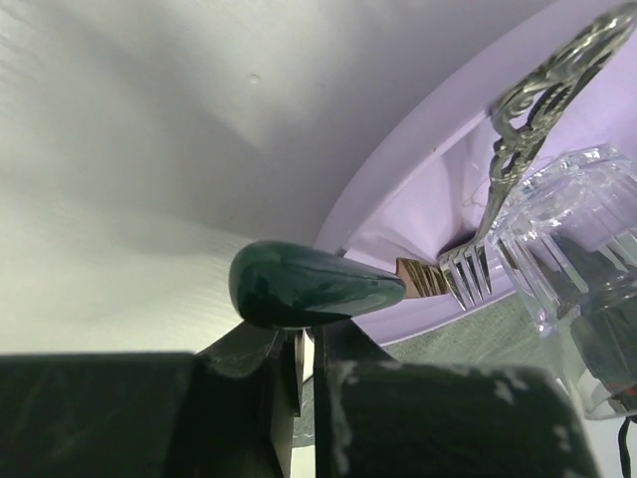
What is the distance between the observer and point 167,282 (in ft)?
0.491

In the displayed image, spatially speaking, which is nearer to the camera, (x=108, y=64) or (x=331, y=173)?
(x=108, y=64)

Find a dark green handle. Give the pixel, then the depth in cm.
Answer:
[309,284], 8.7 cm

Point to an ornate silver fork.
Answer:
(476,270)

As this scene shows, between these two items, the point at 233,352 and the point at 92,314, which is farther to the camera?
the point at 92,314

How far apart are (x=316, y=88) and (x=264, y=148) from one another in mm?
24

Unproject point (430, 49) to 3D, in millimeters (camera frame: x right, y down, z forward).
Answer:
(35, -59, 117)

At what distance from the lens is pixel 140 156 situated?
0.110m

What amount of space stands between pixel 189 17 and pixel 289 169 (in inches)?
2.13

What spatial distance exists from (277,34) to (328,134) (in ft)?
0.121

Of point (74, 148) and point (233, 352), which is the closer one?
point (233, 352)

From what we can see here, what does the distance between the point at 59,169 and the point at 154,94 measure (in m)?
0.033

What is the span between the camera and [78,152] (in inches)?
4.05

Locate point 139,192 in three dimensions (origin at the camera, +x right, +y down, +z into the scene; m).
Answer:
(-0.053, -0.016, 0.118)

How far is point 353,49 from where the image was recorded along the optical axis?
0.358 ft

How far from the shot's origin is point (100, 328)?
153mm

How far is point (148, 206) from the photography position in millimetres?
122

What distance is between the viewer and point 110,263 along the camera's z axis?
0.433 feet

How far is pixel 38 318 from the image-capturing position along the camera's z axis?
137mm
